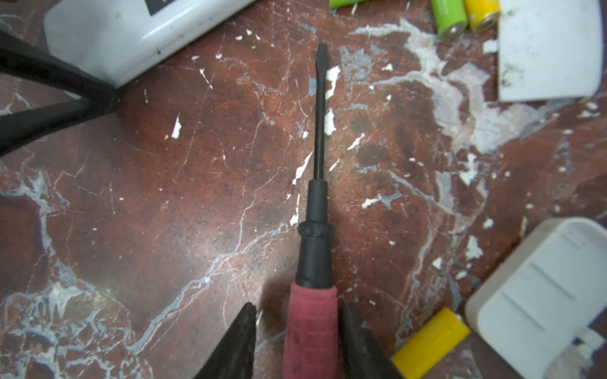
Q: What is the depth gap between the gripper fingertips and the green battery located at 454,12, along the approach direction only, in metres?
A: 0.053m
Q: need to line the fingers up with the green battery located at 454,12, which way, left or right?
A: Right
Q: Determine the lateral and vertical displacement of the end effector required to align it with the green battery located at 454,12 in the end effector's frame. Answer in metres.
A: 0.070m right and 0.110m up
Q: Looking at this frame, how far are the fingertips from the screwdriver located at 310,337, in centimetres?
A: 1.5cm
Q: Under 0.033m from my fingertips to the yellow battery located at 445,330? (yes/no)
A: No
